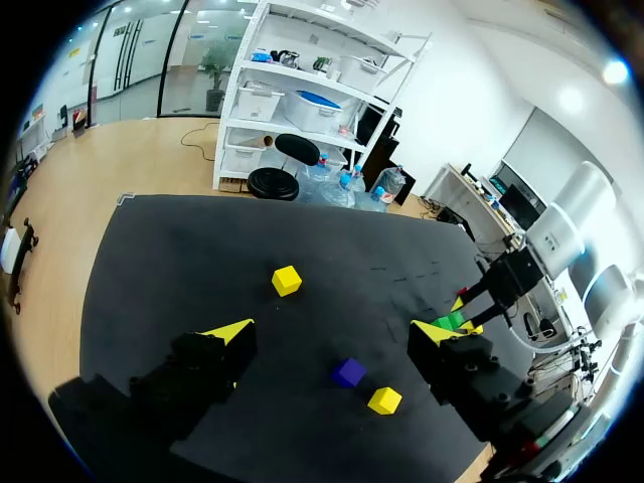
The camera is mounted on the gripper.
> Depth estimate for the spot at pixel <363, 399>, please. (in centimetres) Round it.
approx. 24cm
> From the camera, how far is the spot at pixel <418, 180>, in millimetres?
approx. 2571mm
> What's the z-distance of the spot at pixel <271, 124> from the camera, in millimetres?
approx. 1195mm
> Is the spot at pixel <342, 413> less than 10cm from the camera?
no
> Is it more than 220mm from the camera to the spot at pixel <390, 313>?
yes
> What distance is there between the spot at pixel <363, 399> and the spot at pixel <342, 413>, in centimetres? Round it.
approx. 4cm
